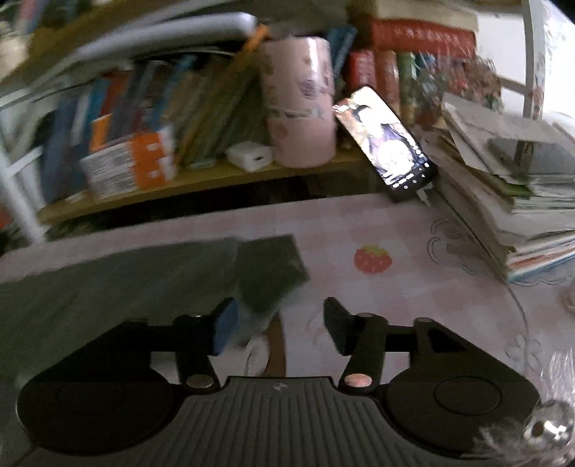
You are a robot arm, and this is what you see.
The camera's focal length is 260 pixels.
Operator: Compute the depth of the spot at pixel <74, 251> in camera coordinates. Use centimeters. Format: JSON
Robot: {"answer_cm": 33.8}
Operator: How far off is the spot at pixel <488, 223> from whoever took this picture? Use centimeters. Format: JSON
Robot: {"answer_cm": 17.3}
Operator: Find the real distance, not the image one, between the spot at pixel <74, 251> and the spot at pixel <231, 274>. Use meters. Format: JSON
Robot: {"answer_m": 0.304}
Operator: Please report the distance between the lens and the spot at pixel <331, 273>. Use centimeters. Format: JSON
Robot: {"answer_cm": 24.3}
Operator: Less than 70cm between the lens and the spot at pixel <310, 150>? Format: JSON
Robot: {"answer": true}
